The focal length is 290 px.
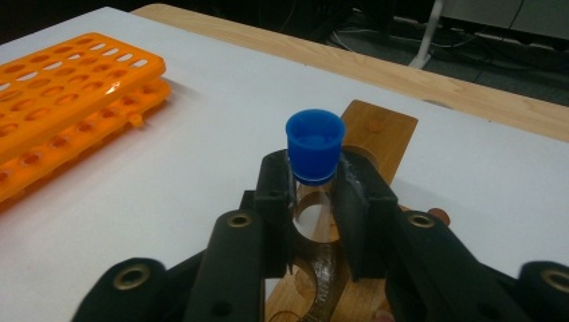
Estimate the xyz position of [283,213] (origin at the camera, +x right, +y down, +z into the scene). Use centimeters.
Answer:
(0.0, 1.3, 7.3)

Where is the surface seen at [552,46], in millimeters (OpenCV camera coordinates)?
(1457, -621, 1577)

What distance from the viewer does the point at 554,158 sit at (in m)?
0.239

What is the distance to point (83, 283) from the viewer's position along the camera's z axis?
0.585ft

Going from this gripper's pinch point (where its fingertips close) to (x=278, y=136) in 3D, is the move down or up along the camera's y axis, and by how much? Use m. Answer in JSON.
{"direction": "up", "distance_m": 0.029}

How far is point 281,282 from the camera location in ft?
0.531

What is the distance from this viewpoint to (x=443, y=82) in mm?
355

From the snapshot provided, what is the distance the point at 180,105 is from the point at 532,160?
323mm

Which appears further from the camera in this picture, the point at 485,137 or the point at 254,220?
the point at 485,137

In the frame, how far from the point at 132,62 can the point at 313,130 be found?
26.2 centimetres

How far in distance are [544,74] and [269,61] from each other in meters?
1.761

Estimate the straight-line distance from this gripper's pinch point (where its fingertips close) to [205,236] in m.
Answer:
0.115

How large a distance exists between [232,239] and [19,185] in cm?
23.4

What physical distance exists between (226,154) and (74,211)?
0.119m

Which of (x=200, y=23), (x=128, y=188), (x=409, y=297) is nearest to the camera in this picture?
(x=409, y=297)

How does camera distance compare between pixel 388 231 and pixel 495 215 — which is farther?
pixel 495 215

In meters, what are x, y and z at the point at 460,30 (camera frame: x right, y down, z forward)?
(1.078, -0.794, 1.762)

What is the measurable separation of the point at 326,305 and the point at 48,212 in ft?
0.763

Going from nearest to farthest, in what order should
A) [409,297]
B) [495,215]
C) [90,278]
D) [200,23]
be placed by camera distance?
[409,297] → [90,278] → [495,215] → [200,23]

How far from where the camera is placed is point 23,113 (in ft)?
0.714

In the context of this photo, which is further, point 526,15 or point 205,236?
point 526,15

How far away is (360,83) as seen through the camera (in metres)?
0.321

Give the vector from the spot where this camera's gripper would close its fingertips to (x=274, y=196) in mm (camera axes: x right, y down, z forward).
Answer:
(-11, 2, -39)

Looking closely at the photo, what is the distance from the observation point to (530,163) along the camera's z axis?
23.6 cm

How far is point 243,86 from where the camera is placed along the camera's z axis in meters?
0.322

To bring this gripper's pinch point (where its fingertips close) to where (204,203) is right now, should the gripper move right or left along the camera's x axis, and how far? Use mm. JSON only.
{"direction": "left", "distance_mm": 68}

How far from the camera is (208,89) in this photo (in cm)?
32.0
